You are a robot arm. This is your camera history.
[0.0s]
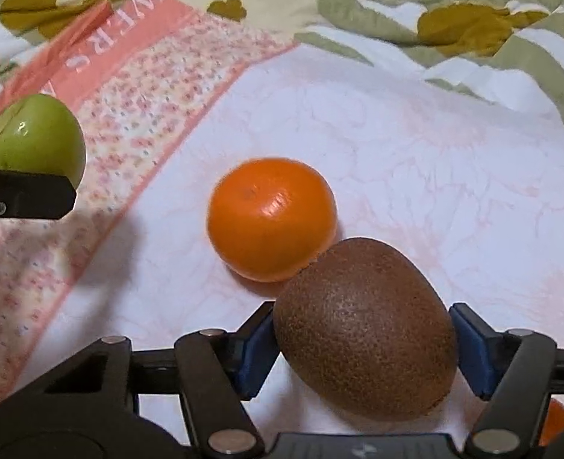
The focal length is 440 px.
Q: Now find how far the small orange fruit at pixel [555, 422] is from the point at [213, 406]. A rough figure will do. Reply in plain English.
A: About 12 centimeters.
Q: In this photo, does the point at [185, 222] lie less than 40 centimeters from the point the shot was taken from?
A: Yes
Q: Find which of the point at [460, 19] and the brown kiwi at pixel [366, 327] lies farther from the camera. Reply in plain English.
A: I think the point at [460, 19].
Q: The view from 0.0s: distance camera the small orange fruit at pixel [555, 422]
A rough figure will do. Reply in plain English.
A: Maybe 12 centimeters.
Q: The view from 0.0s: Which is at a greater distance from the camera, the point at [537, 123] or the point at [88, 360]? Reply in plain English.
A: It's the point at [537, 123].
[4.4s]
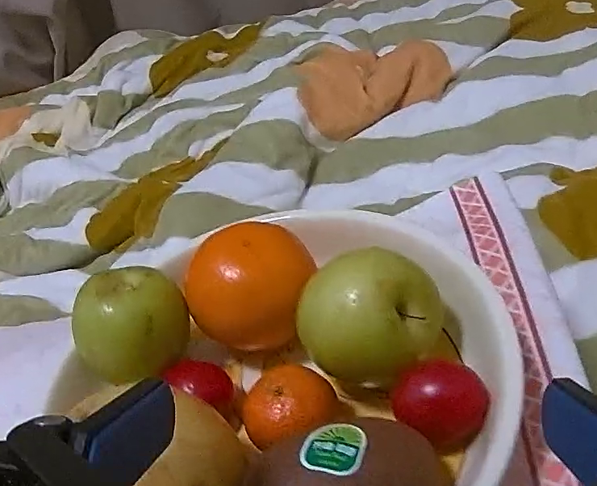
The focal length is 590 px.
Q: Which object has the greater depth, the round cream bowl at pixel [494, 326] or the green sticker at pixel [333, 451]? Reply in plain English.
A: Looks like the round cream bowl.
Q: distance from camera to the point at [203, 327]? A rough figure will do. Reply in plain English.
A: It's about 25 centimeters away.
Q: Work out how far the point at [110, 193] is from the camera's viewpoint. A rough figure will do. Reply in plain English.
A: Its depth is about 80 centimeters.
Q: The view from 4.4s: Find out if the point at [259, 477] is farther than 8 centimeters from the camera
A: Yes
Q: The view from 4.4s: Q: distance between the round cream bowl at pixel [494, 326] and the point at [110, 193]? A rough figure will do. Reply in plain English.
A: About 69 centimeters apart.
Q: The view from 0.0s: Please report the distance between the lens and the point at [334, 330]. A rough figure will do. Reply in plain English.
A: It's roughly 12 centimeters from the lens.
